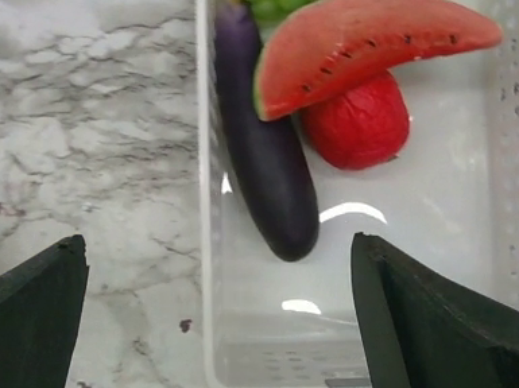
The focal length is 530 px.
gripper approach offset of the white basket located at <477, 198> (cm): 15
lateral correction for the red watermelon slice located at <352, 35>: right
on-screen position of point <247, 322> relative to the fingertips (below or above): below
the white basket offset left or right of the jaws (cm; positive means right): 17
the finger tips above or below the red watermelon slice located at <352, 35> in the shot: below
